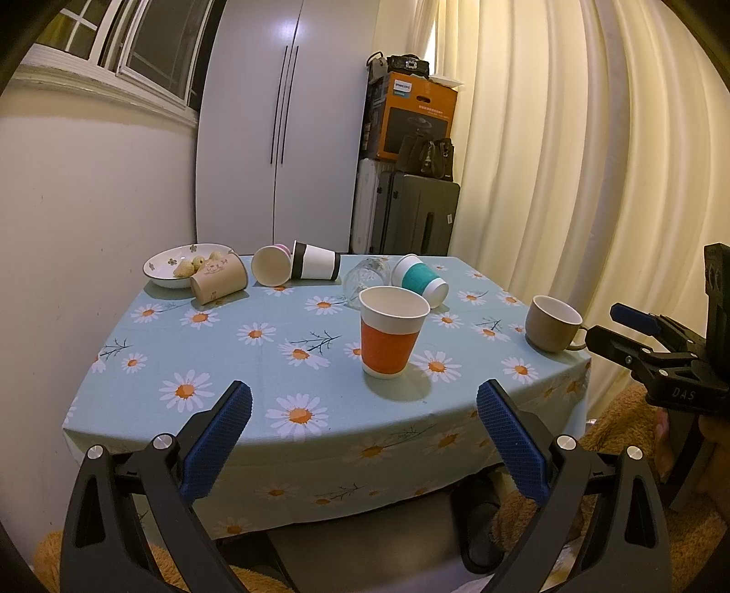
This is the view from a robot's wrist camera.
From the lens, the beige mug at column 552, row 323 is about 37.2 cm away.
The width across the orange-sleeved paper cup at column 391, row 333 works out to 6.4 cm.
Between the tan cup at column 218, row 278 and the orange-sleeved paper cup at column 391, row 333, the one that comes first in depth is the orange-sleeved paper cup.
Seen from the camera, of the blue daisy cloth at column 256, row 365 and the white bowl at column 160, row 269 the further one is the white bowl.
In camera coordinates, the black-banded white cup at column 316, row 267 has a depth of 51.8 cm.
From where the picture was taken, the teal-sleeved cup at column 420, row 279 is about 48.5 cm away.
